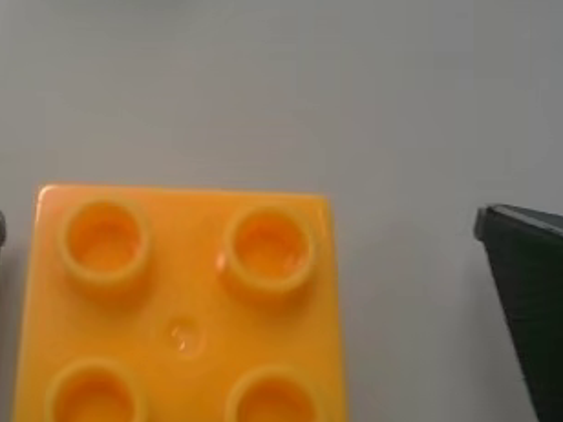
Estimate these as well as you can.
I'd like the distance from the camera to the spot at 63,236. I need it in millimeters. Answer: It's 78 millimeters away.
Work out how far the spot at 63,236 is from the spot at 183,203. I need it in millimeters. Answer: About 14 millimeters, straight-line.
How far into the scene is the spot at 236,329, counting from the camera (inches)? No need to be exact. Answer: The spot at 236,329 sits about 3 inches away.
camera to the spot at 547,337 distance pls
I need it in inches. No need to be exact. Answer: I'd say 3 inches.
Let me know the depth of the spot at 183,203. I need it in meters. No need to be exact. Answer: It's about 0.08 meters away.
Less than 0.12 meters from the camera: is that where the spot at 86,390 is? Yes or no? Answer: yes
